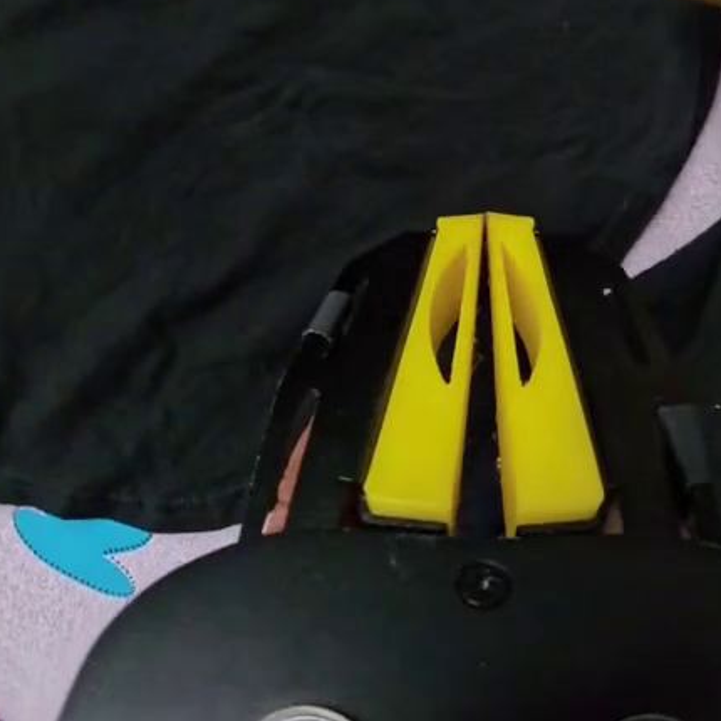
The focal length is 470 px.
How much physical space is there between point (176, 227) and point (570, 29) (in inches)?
7.41

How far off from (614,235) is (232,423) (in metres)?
0.191

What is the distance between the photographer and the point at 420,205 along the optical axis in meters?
0.180

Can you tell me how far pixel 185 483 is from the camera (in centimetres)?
22.1

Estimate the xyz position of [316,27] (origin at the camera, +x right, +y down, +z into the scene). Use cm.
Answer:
(-2.3, -12.5, 15.4)

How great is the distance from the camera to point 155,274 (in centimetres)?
18.6

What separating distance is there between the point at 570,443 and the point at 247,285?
0.147 metres

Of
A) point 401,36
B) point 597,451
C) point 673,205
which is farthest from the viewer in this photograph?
point 673,205

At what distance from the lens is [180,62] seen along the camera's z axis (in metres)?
0.157

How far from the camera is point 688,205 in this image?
0.616 feet

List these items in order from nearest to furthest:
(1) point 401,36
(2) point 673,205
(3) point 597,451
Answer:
(3) point 597,451, (1) point 401,36, (2) point 673,205

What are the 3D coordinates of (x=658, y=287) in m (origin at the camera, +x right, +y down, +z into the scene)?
(0.141, -0.029, 0.195)

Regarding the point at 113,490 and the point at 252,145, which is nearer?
the point at 252,145

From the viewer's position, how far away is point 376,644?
0.174ft

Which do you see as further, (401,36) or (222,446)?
(222,446)

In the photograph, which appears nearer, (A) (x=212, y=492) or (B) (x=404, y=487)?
(B) (x=404, y=487)

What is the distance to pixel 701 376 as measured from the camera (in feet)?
0.584

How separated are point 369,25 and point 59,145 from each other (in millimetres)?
138

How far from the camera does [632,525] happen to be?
0.197 feet

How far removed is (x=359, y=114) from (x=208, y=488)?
17.8cm

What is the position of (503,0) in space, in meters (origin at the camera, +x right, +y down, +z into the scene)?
(0.055, -0.148, 0.151)

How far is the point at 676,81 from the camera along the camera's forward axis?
0.537 feet

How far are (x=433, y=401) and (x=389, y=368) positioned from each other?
0.035 feet
